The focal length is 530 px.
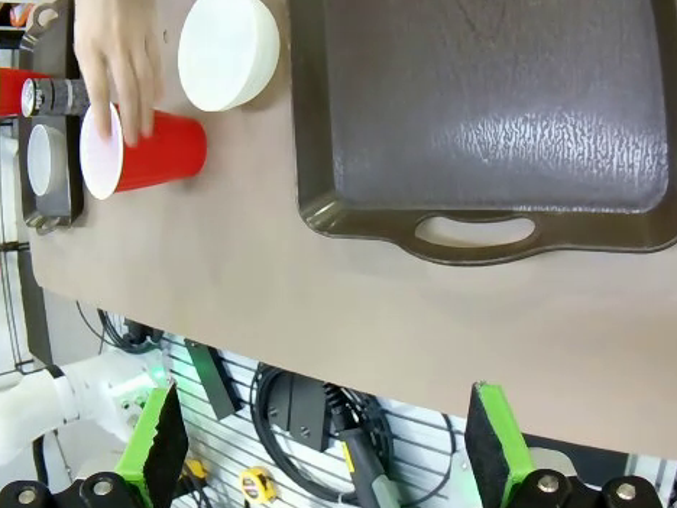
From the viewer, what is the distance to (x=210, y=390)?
824mm

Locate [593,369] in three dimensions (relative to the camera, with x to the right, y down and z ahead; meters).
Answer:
(0.162, 0.073, 0.302)

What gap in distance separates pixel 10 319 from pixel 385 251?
14.447ft

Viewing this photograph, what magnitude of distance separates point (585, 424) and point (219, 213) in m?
0.388

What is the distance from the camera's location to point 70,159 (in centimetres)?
71.2

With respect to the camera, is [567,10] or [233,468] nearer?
[567,10]

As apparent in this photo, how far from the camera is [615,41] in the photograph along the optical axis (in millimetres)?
261

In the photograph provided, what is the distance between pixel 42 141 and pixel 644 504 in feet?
2.768

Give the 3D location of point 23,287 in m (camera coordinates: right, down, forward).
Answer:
(-2.601, 0.280, 3.810)

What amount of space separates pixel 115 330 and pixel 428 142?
2.762 feet

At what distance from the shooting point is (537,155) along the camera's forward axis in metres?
0.306

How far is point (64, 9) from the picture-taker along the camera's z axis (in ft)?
2.349

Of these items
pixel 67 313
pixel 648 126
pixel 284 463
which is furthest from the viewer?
pixel 67 313

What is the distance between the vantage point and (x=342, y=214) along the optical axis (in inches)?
15.90

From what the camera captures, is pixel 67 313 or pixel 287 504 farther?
pixel 67 313

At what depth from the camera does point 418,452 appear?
584 millimetres

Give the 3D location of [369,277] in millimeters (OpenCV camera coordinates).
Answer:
(24, 18, 410)

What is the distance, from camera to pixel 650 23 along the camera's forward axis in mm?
245

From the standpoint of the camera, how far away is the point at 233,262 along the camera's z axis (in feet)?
1.707

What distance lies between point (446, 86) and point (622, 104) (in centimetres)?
12.0

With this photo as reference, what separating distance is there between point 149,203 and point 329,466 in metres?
0.422

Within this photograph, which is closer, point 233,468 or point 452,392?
point 452,392

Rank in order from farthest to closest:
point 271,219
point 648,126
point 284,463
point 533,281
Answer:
1. point 284,463
2. point 271,219
3. point 533,281
4. point 648,126
